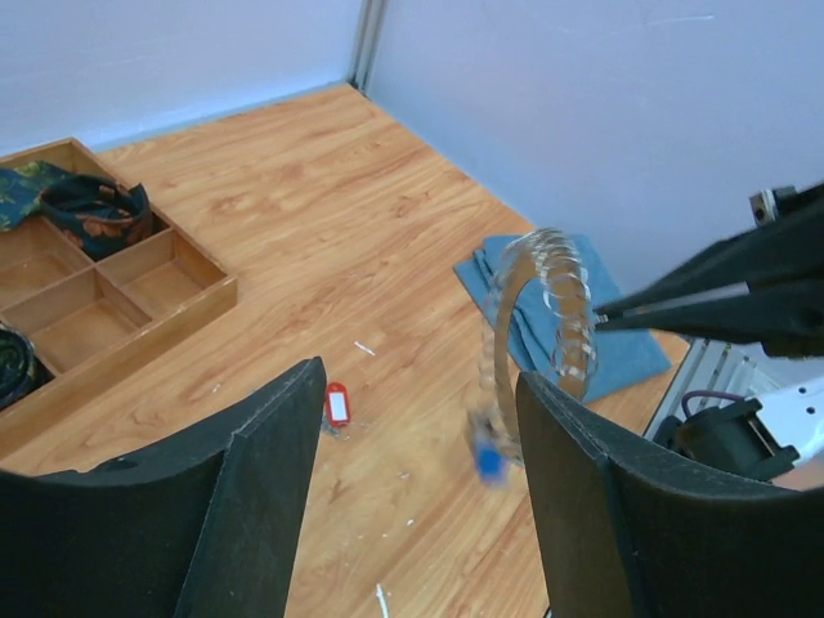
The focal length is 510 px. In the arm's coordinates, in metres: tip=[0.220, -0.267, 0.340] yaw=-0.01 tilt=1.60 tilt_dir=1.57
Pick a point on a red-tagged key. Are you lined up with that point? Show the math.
Red-tagged key: at (339, 415)
Spot straight below the gripper: (303, 608)
Error right in the image ≈ 0.006 m
Error up in the image ≈ 0.166 m
Image right, in the arm's axes = (cos(yaw), sin(yaw)) = (cos(-0.01), sin(-0.01)) = (1.000, -0.010)
Image up, in the arm's axes = (-sin(yaw), cos(yaw)) = (0.010, 1.000)
Move = error right * image right + error up * image up = 0.006 * (1.000, -0.010) + 0.166 * (0.010, 1.000) = (0.008, 0.166) m
Target = tip + move = (0.220, -0.267) + (0.008, 0.166) = (0.228, -0.101) m
Distance to move = sqrt(0.008^2 + 0.166^2) = 0.166 m
Lined up (within 0.02 m)? 0.166 >= 0.02, so no
